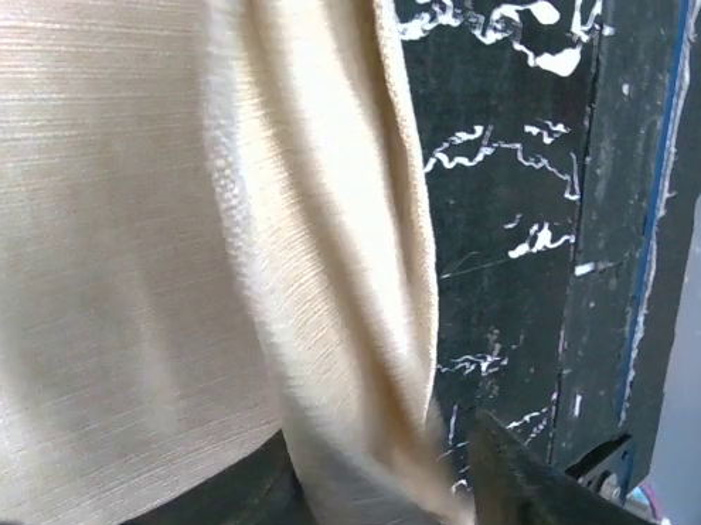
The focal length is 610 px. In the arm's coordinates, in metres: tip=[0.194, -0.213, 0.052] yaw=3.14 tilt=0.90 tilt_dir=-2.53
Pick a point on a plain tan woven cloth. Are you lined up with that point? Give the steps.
Plain tan woven cloth: pixel (61, 135)
Going straight down, the gripper lands at: (311, 375)
Error right in the image ≈ -0.052 m
Error up in the image ≈ 0.067 m
Image right, in the arm's axes = (cos(yaw), sin(yaw)) = (cos(3.14), sin(3.14)) = (-1.000, 0.002)
Image up, in the arm's axes = (-sin(yaw), cos(yaw)) = (-0.002, -1.000)
Move = error right × image right + error up × image up = -0.052 × (-1.000, 0.002) + 0.067 × (-0.002, -1.000) = (0.052, -0.067) m
New position = tip + move = (0.194, -0.213) + (0.052, -0.067) = (0.246, -0.280) m
Distance to move = √(0.052² + (-0.067)²) = 0.085 m
Lined up (within 0.02 m)? 0.085 ≥ 0.02, so no
